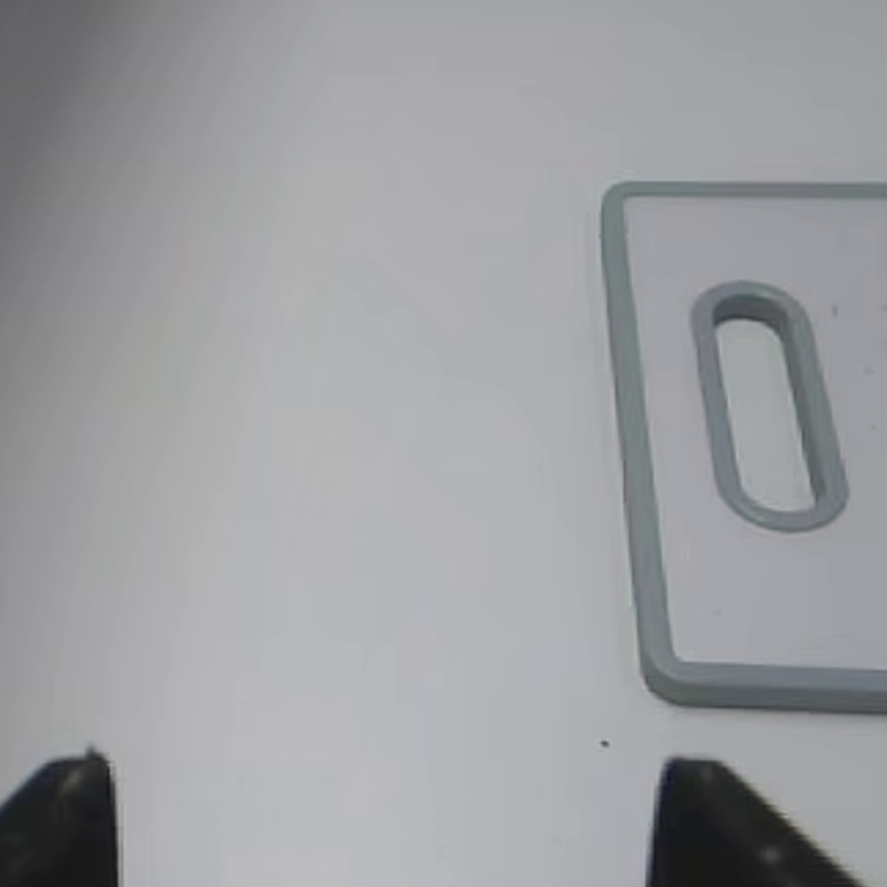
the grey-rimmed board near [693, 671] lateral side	Right.
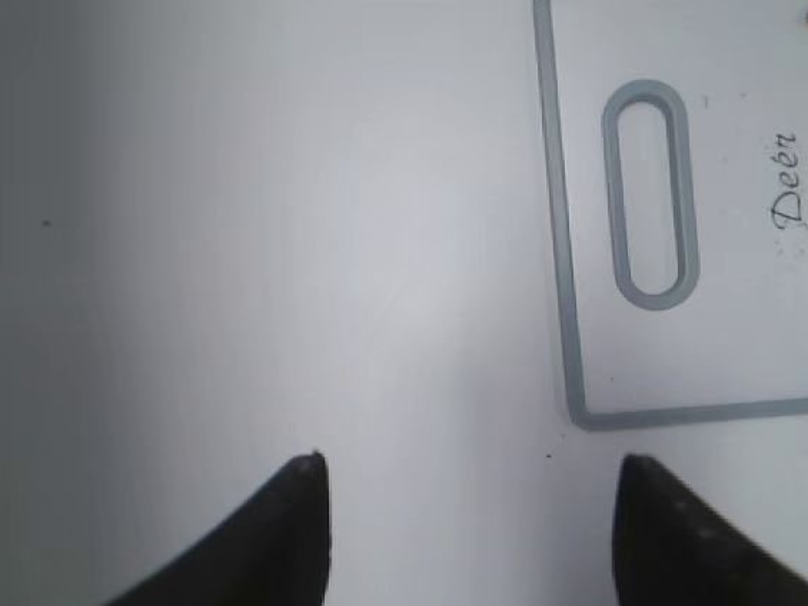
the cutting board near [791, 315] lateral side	Right.
